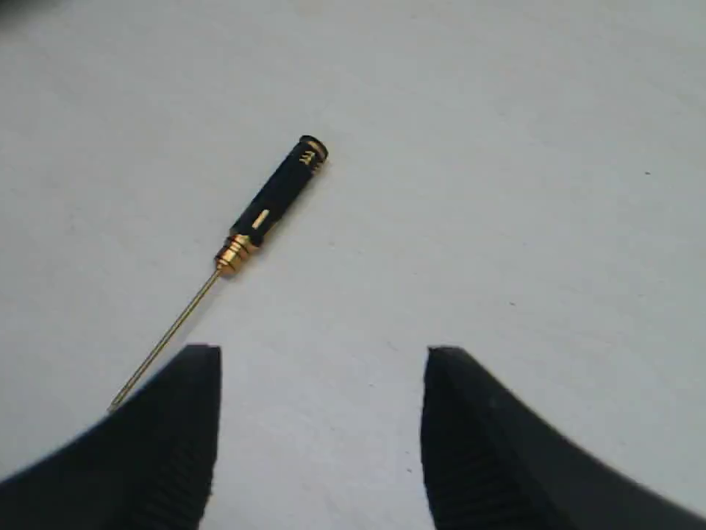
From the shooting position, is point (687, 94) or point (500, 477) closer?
point (500, 477)

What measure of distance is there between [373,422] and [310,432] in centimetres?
2.8

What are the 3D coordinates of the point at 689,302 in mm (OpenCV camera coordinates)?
(153, 17, 314)

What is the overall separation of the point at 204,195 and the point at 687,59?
28.1cm

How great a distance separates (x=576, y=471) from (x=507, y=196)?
10.87 inches

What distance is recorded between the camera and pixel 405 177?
1.150 ft

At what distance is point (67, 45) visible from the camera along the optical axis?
1.330 feet

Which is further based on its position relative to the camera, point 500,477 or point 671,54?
point 671,54

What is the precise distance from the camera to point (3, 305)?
1.056ft

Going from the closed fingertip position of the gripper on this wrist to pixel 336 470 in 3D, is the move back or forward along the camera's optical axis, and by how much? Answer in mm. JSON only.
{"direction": "forward", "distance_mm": 161}

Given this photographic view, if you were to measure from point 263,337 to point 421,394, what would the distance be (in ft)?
0.255

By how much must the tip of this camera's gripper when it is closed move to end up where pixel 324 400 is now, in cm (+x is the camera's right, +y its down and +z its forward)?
(-0.7, 3.7, 17.5)

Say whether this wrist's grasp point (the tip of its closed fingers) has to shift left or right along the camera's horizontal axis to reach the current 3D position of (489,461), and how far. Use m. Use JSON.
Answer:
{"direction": "right", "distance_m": 0.023}

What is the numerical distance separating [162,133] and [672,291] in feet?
0.905

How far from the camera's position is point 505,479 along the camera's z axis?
7.9 centimetres

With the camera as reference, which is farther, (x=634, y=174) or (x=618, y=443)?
(x=634, y=174)

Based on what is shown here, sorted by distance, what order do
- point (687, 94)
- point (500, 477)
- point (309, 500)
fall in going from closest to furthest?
point (500, 477), point (309, 500), point (687, 94)

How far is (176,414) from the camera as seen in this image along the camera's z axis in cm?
8.8

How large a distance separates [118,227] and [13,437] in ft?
0.371

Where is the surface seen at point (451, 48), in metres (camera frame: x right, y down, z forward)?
(0.058, -0.128, 0.392)

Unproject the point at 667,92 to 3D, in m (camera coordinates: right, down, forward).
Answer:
(0.171, -0.094, 0.371)

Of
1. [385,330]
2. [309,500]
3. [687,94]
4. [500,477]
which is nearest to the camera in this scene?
[500,477]

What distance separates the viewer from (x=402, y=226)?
337 mm

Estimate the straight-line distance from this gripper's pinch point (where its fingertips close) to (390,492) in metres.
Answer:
0.173

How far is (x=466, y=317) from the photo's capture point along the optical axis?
1.027 feet

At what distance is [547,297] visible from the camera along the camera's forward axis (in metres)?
0.317

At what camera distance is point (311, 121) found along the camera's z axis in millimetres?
370
